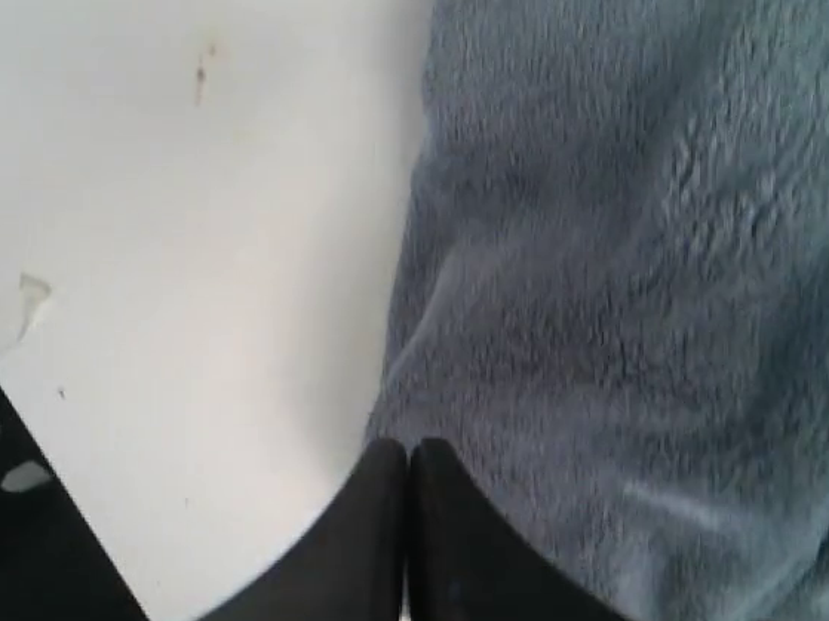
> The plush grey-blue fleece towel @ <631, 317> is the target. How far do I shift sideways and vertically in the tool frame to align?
4.3 cm right and 2.6 cm up
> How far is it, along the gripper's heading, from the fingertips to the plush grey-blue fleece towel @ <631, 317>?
roughly 3.0 cm
